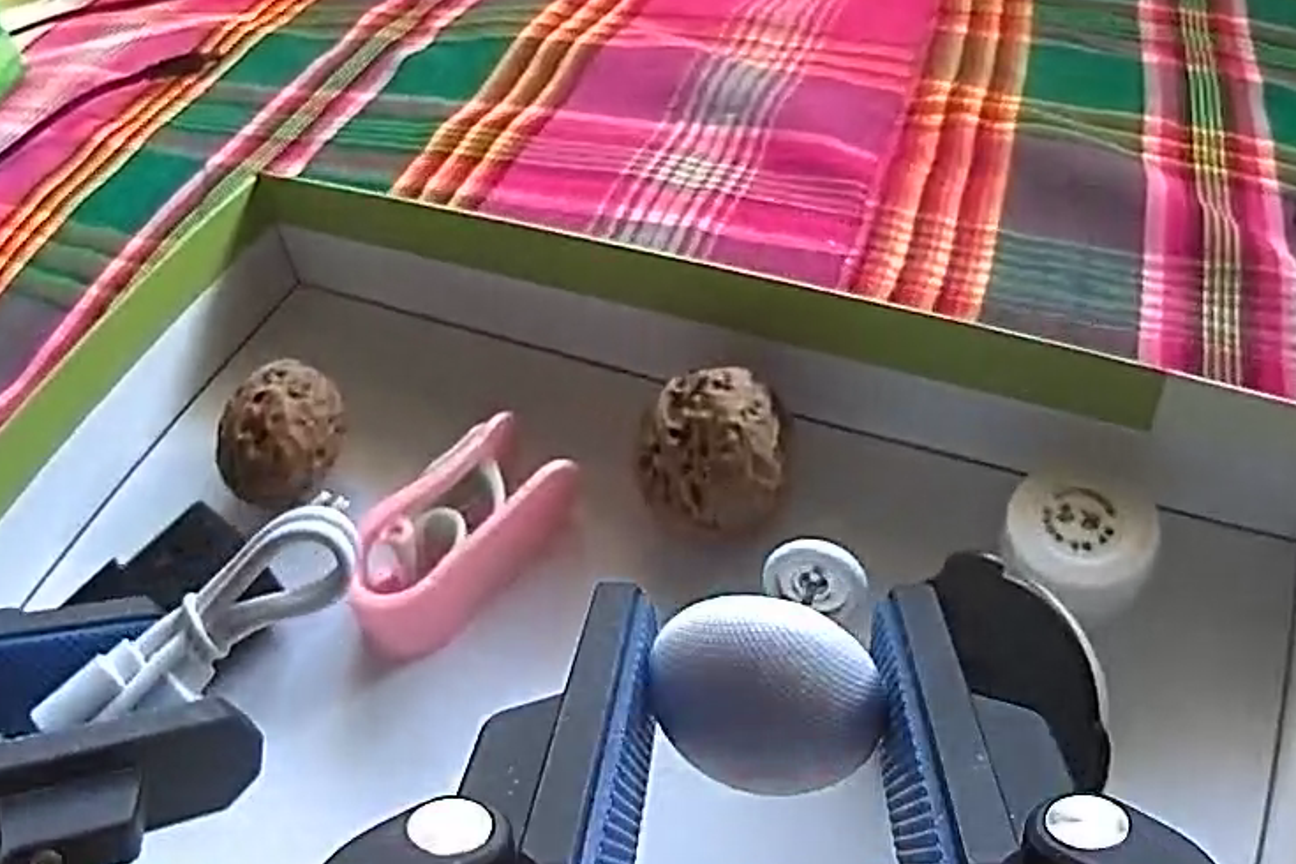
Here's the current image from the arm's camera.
The physical width of the walnut seen at [716, 446] comes out to 26 mm.
The large pink clip sits 193 mm from the camera.
From the lens, the walnut seen at [716, 446] is about 181 mm away.
